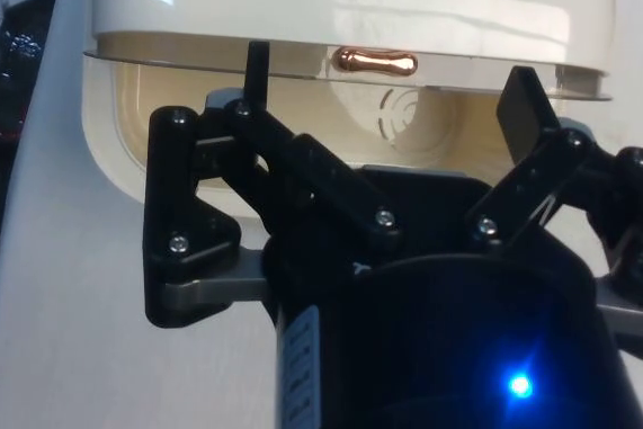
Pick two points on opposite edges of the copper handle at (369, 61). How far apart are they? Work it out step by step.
True span ≈ 4.7 cm
Opposite edges: (331, 59), (418, 64)
Apparent span = √((418 − 331)² + (64 − 59)²) = 87 px
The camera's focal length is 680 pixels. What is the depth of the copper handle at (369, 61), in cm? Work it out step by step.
Depth = focal length × true span ÷ apparent span = 680 × 4.7 ÷ 87 = 36.7 cm
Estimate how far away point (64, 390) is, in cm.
65.2
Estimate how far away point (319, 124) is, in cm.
62.5
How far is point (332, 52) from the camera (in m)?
0.368
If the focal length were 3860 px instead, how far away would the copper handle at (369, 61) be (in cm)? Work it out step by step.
Depth = focal length × true span ÷ apparent span = 3860 × 4.7 ÷ 87 = 208.5 cm
